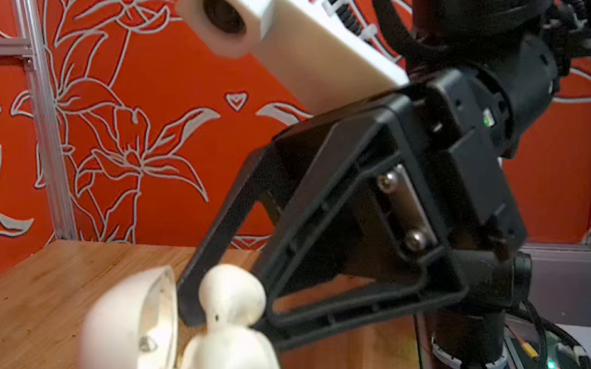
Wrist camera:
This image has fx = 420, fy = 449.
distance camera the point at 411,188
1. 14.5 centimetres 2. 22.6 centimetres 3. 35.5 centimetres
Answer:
1
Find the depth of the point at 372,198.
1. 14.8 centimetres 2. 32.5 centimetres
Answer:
1
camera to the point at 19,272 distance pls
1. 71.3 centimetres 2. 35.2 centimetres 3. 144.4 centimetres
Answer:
1
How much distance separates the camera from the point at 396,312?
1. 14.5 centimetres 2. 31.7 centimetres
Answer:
1
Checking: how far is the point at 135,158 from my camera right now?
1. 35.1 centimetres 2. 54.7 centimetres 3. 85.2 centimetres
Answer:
3
